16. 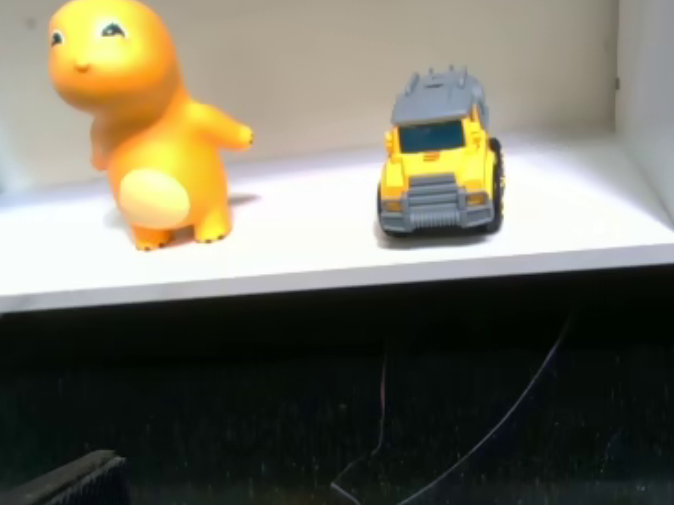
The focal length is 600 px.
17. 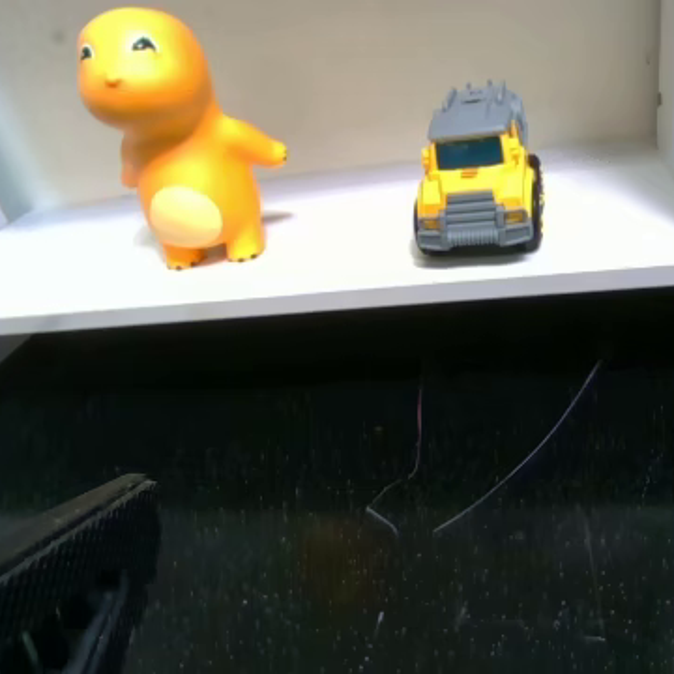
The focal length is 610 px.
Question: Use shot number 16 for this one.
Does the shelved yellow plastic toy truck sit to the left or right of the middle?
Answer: right

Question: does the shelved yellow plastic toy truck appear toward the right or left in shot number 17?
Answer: right

